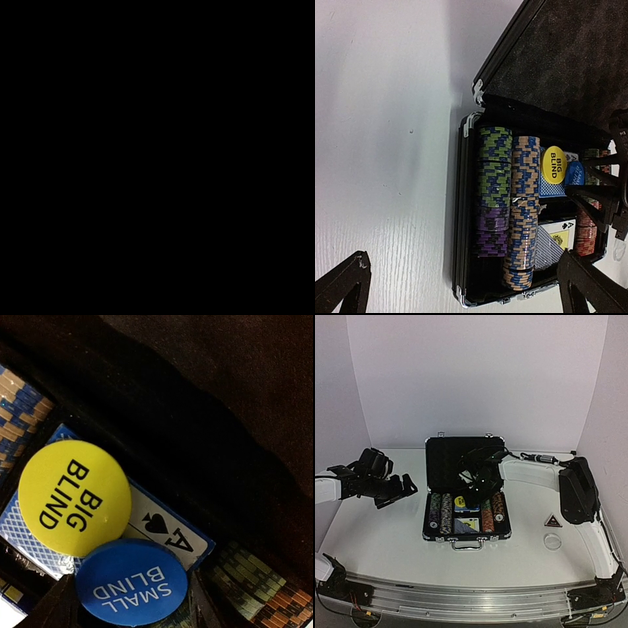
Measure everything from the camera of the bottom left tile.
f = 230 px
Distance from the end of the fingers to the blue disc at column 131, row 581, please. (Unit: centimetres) 0.8 centimetres.
